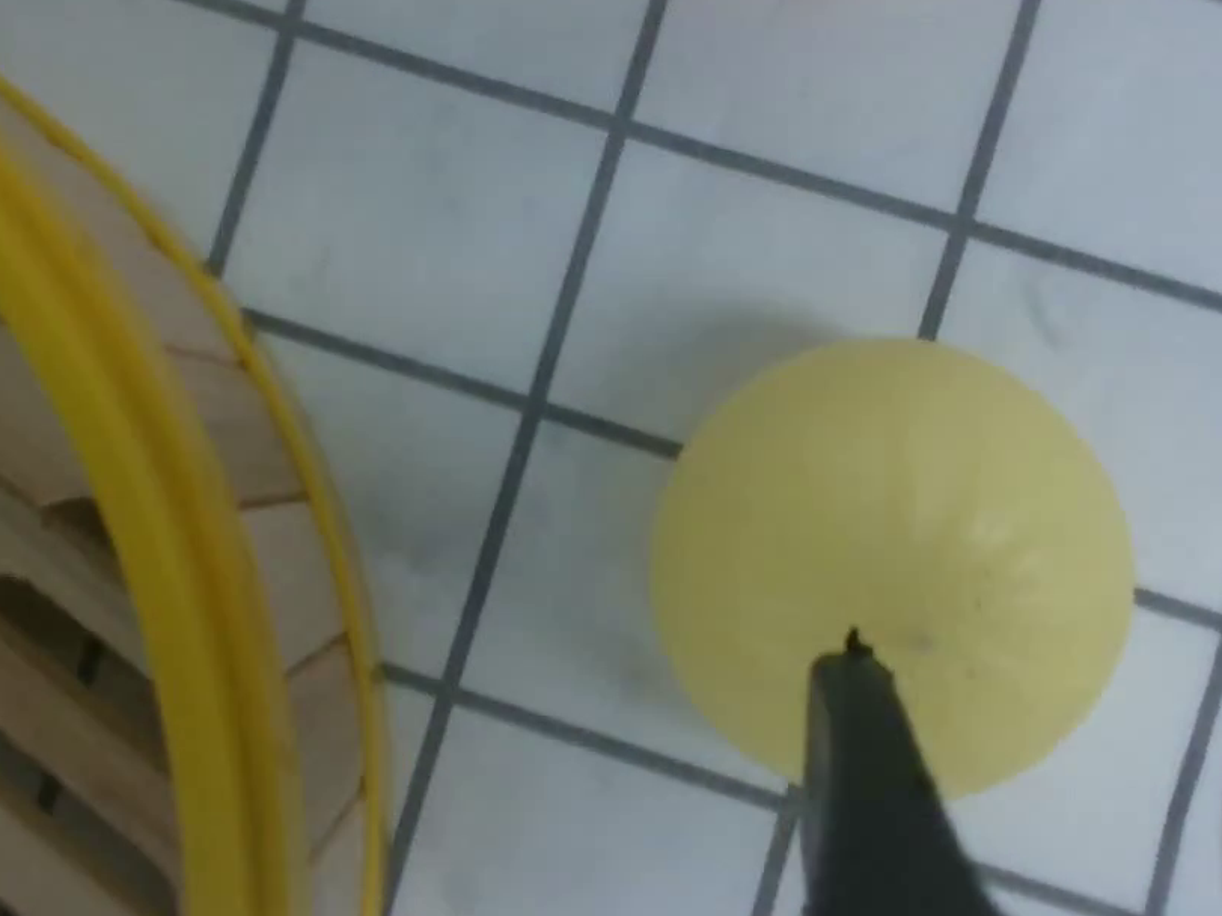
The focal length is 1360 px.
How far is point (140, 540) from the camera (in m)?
0.12
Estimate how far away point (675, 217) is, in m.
0.19
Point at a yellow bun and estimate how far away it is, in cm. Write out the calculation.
Position in the image: (891, 505)
Edge pixels: (654, 536), (1133, 592)
Apparent size = sqrt((1133 - 654)^2 + (592 - 536)^2) = 482 px
Actual size ≈ 5.4 cm
Distance = focal length * actual size / apparent size = 1360 * 5.4 / 482 = 15.2 cm
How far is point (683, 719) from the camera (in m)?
0.18
